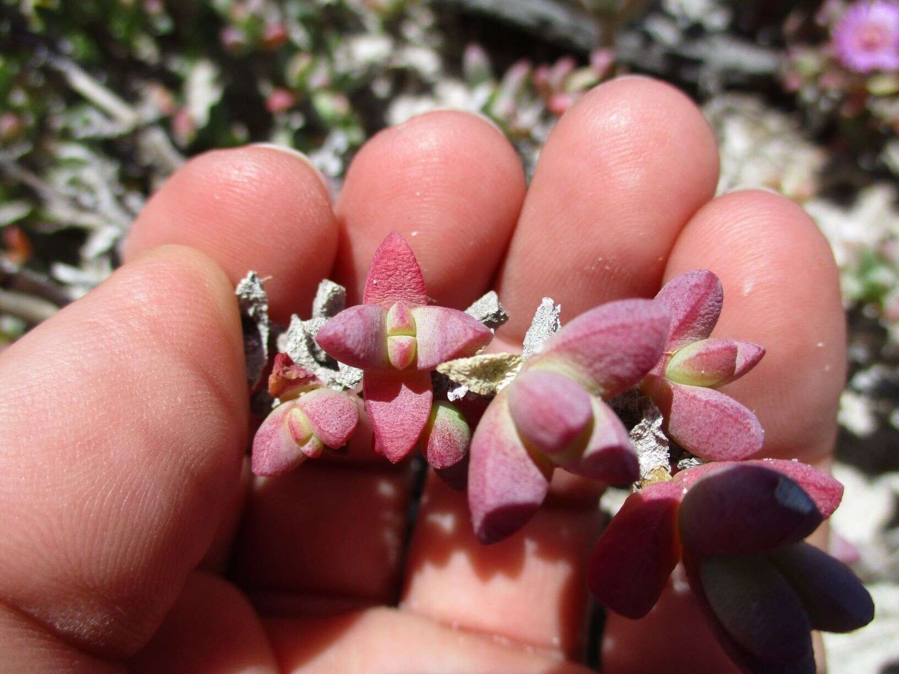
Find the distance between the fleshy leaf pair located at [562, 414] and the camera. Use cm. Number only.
6.2
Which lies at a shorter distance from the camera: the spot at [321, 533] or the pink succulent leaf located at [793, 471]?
pink succulent leaf located at [793, 471]
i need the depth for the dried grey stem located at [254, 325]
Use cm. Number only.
9.6
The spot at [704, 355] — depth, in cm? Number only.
7.3
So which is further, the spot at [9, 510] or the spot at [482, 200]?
spot at [482, 200]
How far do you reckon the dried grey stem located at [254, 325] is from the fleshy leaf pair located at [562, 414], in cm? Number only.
4.5
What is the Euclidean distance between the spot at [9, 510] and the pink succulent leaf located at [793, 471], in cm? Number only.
6.2
